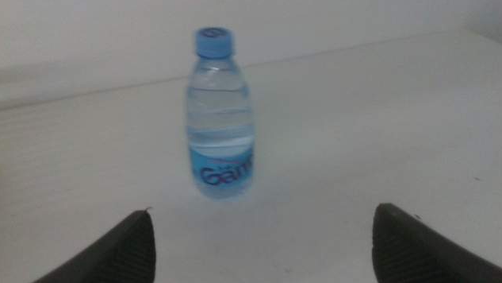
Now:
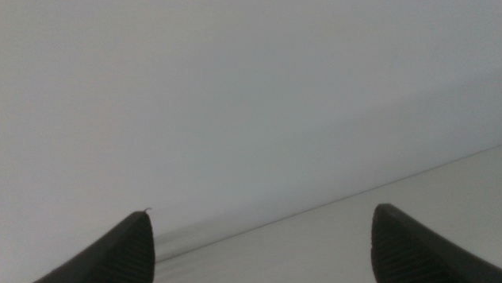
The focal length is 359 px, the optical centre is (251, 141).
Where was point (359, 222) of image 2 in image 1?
[259, 82]
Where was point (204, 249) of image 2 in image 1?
[62, 95]
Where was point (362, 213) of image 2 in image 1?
[264, 75]
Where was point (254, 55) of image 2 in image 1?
out of view
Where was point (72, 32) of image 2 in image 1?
out of view
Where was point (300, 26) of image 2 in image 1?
out of view
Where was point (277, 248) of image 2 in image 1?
[159, 98]
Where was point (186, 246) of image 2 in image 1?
[37, 86]
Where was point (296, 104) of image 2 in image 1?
out of view
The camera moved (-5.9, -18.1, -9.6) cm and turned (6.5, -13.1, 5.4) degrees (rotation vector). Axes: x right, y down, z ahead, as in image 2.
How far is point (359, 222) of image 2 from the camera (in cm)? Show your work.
Match in image 1: (259, 82)
Lens distortion: small
With the camera's turn undone = (259, 82) rotated by (-6.5, 13.1, -5.4) degrees = (339, 118)
Parallax in y = 118 − 222 = -104 px
Pixels from centre = 118 − 141 = -23 px
Depth = (focal length × move down − pixels from centre × move ahead) ÷ parallax = (359 × (-18.1) − (-23) × (-9.6)) ÷ (-104) = (-6497.9 − 220.8) ÷ (-104) = -6718.7 ÷ (-104) = 64.6 cm
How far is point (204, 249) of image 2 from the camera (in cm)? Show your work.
Match in image 1: (62, 95)
Lens distortion: small
With the camera's turn undone = (62, 95) rotated by (-6.5, 13.1, -5.4) degrees = (156, 151)
Parallax in y = 151 − 249 = -98 px
Pixels from centre = 151 − 141 = 10 px
Depth = (focal length × move down − pixels from centre × move ahead) ÷ parallax = (359 × (-18.1) − 10 × (-9.6)) ÷ (-98) = (-6497.9 − (-96)) ÷ (-98) = -6401.9 ÷ (-98) = 65.3 cm
